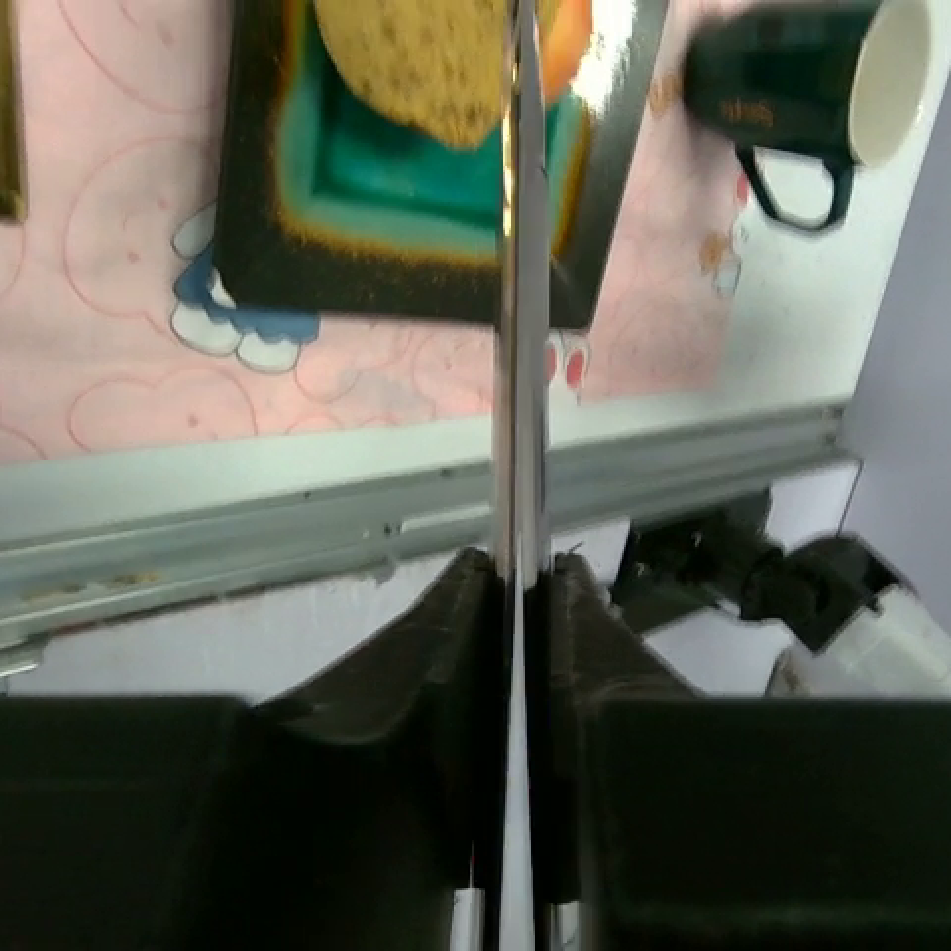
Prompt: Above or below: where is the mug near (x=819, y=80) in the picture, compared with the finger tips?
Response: above

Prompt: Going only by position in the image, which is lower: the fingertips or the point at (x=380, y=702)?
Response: the point at (x=380, y=702)

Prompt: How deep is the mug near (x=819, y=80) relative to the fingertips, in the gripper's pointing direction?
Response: around 30.5 cm

